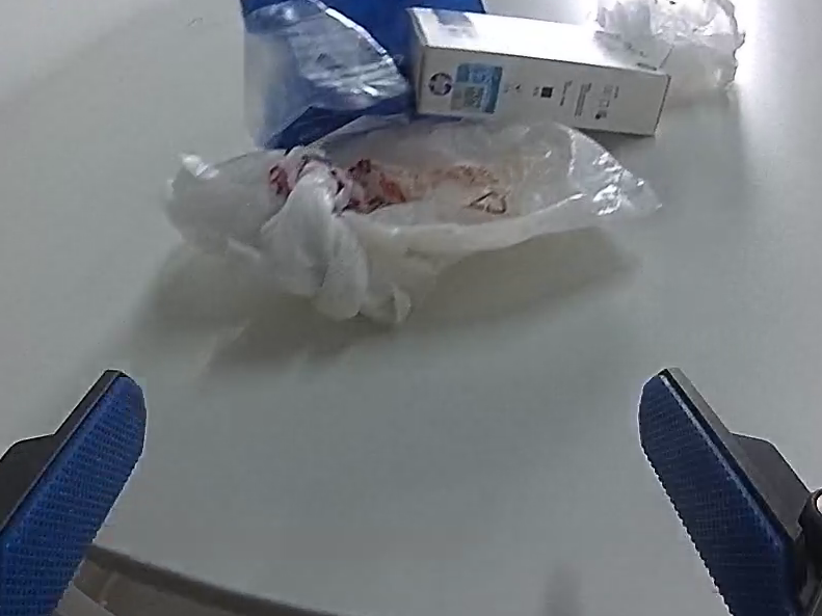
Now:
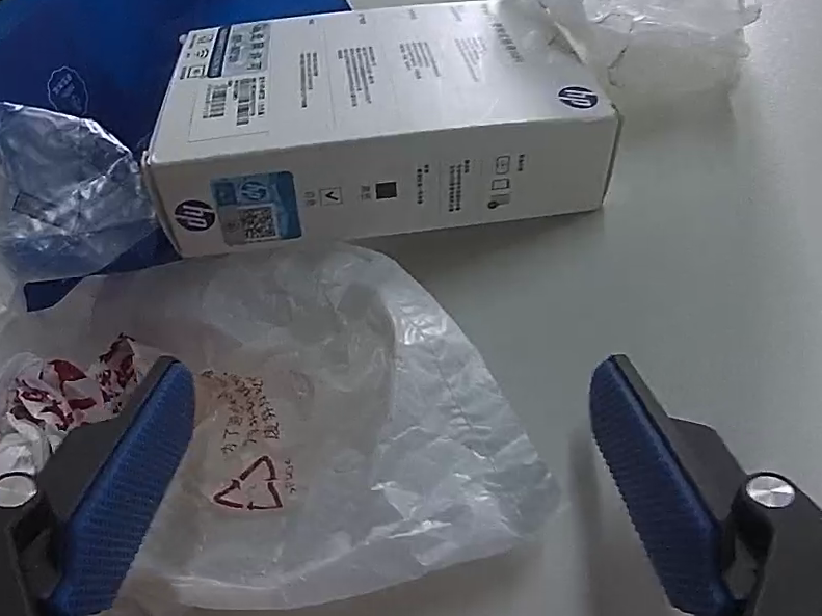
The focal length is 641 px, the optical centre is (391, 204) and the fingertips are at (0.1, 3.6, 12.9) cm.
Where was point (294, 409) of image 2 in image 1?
[507, 172]
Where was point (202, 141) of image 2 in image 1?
[453, 43]
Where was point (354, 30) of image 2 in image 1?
[515, 22]
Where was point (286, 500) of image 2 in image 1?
[509, 207]
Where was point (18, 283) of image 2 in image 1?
[309, 105]
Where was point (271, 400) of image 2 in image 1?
[492, 172]
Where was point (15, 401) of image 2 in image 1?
[303, 166]
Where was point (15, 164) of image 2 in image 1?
[318, 38]
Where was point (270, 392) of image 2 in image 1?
[491, 169]
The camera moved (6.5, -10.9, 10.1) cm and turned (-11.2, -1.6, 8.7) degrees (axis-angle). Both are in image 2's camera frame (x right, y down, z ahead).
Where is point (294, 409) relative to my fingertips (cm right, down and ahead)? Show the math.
Match in image 1: (507, 172)
Lens distortion: small
Without the rotation = (507, 172) rotated by (11.2, 1.6, -8.7) degrees = (513, 24)
Shift in y = 24 - 409 = -385 px
Pixels from centre = 24 - 204 = -180 px
Depth = (focal length * move down - pixels from centre * move ahead) / shift = (641 * (-10.9) - (-180) * 10.1) / (-385) = (-6986.9 - (-1818)) / (-385) = -5168.9 / (-385) = 13.4 cm
Right of the camera ≈ -2.1 cm
Down from the camera ≈ 4.5 cm
Offset = (right, down, depth) - fingertips = (-2.1, 4.5, 13.4) - (0.1, 3.6, 12.9) = (-2.2, 0.9, 0.5) cm
Between the fingers? maybe
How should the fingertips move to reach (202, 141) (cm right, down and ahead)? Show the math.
Match in image 1: (453, 43)
Lens distortion: small
Without the rotation = (453, 43) rotated by (11.2, 1.6, -8.7) degrees = (439, -109)
Shift in y = -109 - 141 = -250 px
Pixels from centre = -109 - 204 = -313 px
Depth = (focal length * move down - pixels from centre * move ahead) / shift = (641 * (-10.9) - (-313) * 10.1) / (-250) = (-6986.9 - (-3161.3)) / (-250) = -3825.6 / (-250) = 15.3 cm
Right of the camera ≈ -4.7 cm
Down from the camera ≈ -1.5 cm
Offset = (right, down, depth) - fingertips = (-4.7, -1.5, 15.3) - (0.1, 3.6, 12.9) = (-4.8, -5.1, 2.4) cm
Between the fingers? no
